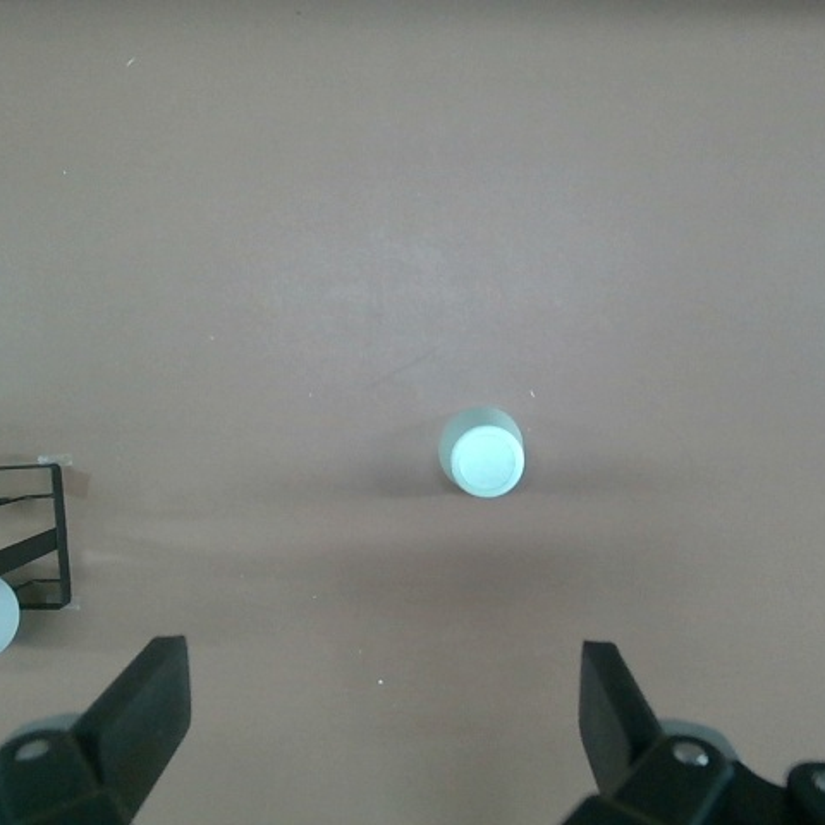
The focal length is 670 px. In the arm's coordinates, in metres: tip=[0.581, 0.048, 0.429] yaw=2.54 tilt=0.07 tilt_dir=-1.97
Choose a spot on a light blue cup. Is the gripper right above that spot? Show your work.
Light blue cup: pixel (483, 439)
Spot straight below the gripper: (426, 460)
Error right in the image ~ 0.046 m
Error up in the image ~ 0.025 m
Image right, in the arm's axes = (cos(yaw), sin(yaw)) = (cos(2.54), sin(2.54)) = (-0.824, 0.566)
Image up, in the arm's axes = (-sin(yaw), cos(yaw)) = (-0.566, -0.824)
Move = error right * image right + error up * image up = 0.046 * (-0.824, 0.566) + 0.025 * (-0.566, -0.824) = (-0.052, 0.005) m
Target = tip + move = (0.581, 0.048) + (-0.052, 0.005) = (0.529, 0.053) m
Distance to move = sqrt((-0.052)**2 + 0.005**2) = 0.052 m
Lined up (within 0.02 m)? 0.052 >= 0.02, so no
